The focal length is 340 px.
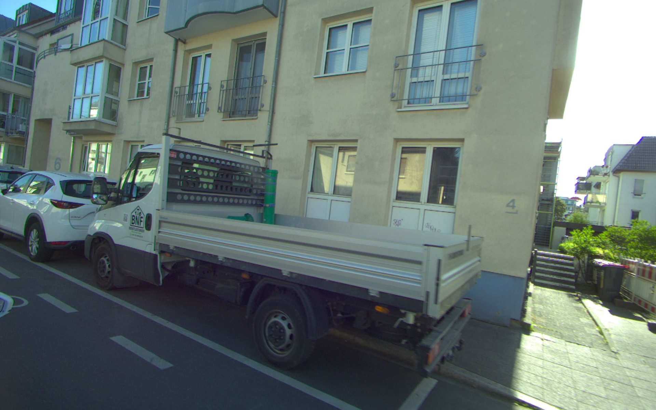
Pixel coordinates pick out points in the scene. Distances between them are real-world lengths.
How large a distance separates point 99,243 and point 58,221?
1.28 meters

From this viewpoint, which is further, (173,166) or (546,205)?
(546,205)

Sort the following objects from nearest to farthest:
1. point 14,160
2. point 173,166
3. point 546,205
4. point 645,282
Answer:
point 173,166 < point 645,282 < point 14,160 < point 546,205

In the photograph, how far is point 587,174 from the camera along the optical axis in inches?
1449

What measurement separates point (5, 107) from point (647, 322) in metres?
30.8

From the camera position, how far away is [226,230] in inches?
141

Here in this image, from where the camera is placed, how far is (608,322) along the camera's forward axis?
623cm

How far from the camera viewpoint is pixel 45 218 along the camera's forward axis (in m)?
5.97

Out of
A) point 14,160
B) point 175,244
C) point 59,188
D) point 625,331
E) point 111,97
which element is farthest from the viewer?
point 14,160

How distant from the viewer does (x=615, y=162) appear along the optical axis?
109 ft

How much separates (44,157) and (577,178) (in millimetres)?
55949

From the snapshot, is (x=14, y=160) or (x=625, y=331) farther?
(x=14, y=160)

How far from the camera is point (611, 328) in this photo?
18.7 feet

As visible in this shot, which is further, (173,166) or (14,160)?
(14,160)

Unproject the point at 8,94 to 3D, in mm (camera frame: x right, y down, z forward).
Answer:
(-18032, -6494, 18957)

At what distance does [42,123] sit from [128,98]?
9.12m

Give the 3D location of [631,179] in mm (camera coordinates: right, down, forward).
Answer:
(28219, -3132, 31526)

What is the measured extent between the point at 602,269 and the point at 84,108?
1763cm

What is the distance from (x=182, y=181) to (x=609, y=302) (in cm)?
999

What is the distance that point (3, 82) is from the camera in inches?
734

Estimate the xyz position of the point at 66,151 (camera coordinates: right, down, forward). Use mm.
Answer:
(-12017, -2752, 15383)

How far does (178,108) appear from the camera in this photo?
10512mm

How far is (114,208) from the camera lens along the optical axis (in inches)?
195
